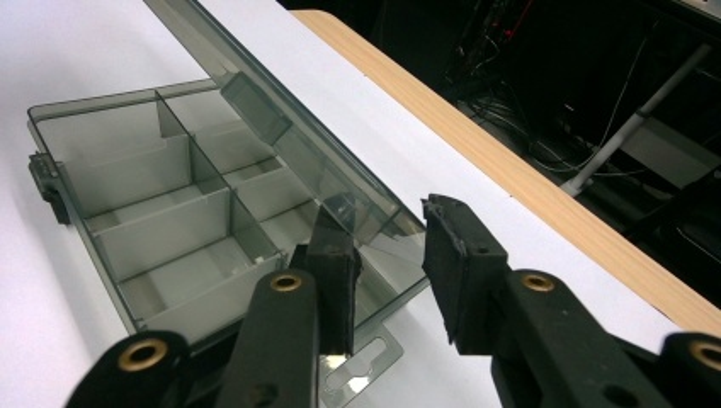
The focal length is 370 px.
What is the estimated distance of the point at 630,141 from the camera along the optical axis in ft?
4.298

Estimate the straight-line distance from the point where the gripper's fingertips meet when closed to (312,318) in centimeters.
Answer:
5.5

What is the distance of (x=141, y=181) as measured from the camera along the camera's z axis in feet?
0.692

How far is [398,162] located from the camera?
12.31 inches

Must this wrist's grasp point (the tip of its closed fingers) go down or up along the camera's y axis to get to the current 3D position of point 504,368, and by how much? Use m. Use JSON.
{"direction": "down", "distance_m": 0.024}

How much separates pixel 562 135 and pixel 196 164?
1.917m

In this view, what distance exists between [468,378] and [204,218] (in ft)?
0.542

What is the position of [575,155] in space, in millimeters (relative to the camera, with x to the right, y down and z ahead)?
(991, -225, 1679)

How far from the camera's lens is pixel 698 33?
0.689 metres

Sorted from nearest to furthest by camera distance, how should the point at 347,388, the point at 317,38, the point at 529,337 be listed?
the point at 529,337, the point at 347,388, the point at 317,38

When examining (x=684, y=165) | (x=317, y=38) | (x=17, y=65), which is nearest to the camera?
(x=17, y=65)

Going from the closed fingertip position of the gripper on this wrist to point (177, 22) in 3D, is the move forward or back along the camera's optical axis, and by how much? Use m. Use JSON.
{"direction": "forward", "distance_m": 0.023}

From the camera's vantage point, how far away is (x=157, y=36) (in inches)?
13.65

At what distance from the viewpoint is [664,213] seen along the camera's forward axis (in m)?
0.848

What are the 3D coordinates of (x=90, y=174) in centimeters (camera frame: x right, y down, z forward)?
(-13.8, -1.6, 18.8)

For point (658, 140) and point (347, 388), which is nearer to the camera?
point (347, 388)

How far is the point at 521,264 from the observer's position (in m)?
0.267

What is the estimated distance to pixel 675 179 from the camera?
1.245m

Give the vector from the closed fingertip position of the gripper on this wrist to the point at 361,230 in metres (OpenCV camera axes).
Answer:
(-0.008, -0.002, -0.019)

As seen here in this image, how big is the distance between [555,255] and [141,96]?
0.309 m

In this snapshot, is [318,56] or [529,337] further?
[318,56]

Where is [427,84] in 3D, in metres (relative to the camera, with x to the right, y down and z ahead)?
(0.289, -0.507, 1.549)

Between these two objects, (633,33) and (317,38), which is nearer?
(317,38)

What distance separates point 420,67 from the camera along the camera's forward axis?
151.6cm

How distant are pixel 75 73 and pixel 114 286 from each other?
22.8 cm

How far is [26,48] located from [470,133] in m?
0.407

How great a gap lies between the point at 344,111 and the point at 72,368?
0.875ft
